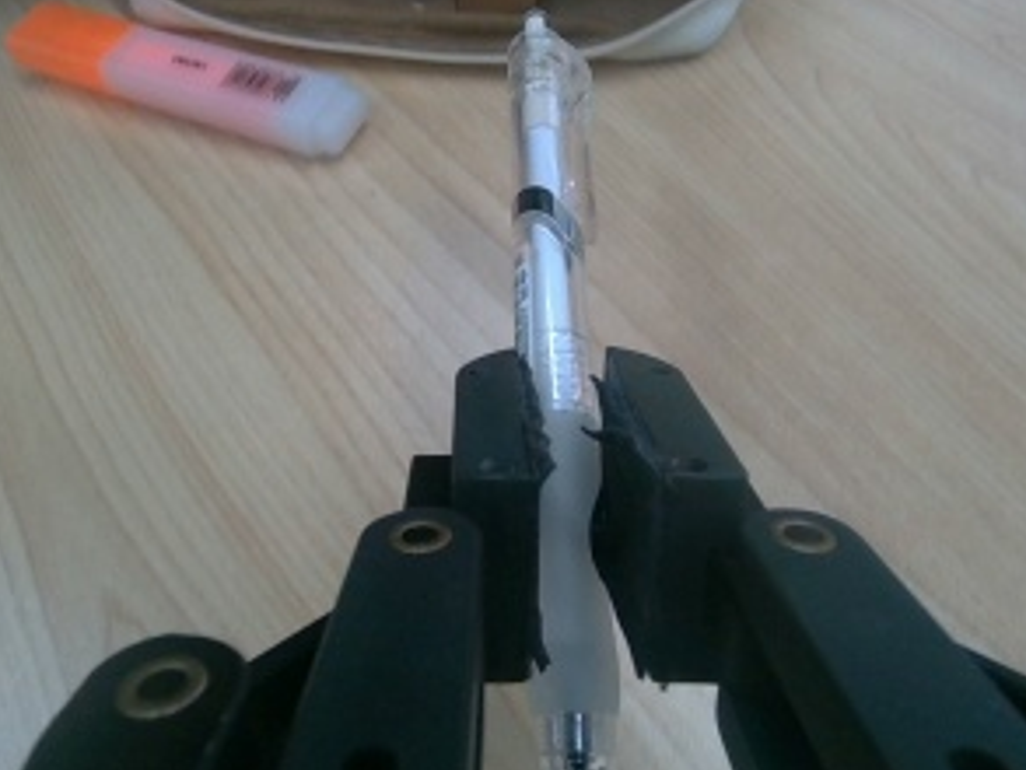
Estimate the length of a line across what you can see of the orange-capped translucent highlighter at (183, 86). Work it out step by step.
Physical size ≈ 2.3 cm
Edge pixels: (175, 115), (196, 45)
Apparent size = √((196 - 175)² + (115 - 45)²) = 73 px
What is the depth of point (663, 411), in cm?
8.3
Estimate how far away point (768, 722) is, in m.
0.063
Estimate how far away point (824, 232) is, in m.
0.194
